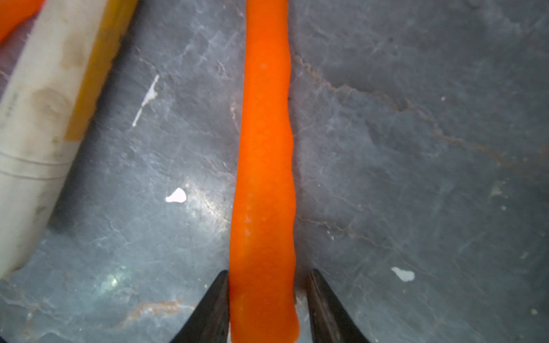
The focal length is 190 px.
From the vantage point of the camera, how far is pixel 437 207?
0.291ft

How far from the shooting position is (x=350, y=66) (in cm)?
8.4

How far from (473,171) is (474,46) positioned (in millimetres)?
49

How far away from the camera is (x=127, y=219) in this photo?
0.098m

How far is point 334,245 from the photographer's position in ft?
0.307

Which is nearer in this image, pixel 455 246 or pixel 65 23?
pixel 65 23

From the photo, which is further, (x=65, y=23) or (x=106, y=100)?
(x=106, y=100)

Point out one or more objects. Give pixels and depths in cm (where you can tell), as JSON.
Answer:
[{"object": "orange-handled sickle", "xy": [264, 133]}, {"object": "table", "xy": [416, 149], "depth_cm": 8.6}]

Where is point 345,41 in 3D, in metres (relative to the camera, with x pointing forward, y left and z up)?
(0.083, -0.033, 0.052)

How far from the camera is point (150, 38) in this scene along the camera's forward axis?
8.7 centimetres

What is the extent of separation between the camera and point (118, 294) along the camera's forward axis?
0.103 meters

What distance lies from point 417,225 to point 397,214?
1.1 cm

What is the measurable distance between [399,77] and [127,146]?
0.129 metres

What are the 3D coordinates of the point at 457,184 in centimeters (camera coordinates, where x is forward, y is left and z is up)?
(8.7, -8.5, -0.6)

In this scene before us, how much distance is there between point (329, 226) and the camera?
0.093 metres

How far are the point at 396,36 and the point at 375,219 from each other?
75 millimetres

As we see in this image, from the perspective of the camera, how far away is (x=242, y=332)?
0.079 meters
